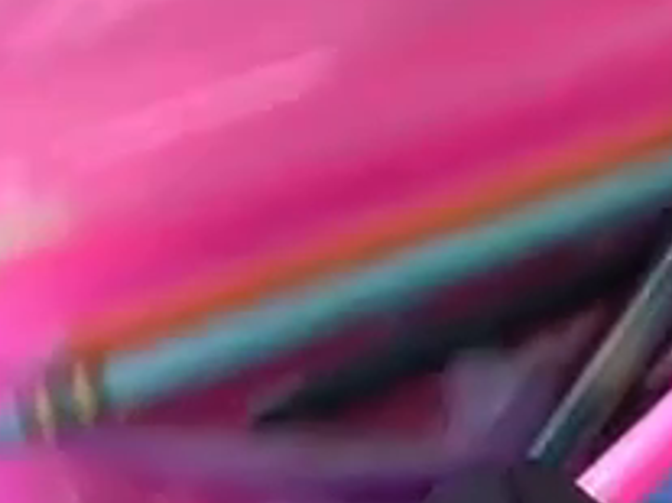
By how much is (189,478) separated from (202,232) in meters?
0.046

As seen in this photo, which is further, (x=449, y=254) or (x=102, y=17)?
(x=102, y=17)

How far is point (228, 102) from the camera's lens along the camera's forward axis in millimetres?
206

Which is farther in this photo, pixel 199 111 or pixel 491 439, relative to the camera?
pixel 199 111

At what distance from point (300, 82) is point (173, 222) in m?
0.036

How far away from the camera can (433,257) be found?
177 mm

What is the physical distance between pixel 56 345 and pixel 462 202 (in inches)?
2.97

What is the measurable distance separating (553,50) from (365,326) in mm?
69

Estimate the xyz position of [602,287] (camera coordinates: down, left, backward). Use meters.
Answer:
(0.006, -0.046, -0.178)

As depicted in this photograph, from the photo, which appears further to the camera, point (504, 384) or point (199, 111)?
point (199, 111)

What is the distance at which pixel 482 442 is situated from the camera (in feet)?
0.576

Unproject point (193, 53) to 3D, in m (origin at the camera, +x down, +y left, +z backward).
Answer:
(-0.038, 0.027, -0.209)

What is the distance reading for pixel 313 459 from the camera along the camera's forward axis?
0.177 metres

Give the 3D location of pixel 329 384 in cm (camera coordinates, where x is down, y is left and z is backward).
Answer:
(2.3, 0.1, -18.0)

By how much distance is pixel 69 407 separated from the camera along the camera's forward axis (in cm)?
18.0

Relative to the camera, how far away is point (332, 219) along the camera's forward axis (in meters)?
0.197

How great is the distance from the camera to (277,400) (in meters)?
0.183

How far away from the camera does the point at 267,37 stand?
8.23 inches

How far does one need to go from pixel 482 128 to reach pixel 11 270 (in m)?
0.091

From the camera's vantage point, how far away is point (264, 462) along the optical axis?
0.178m
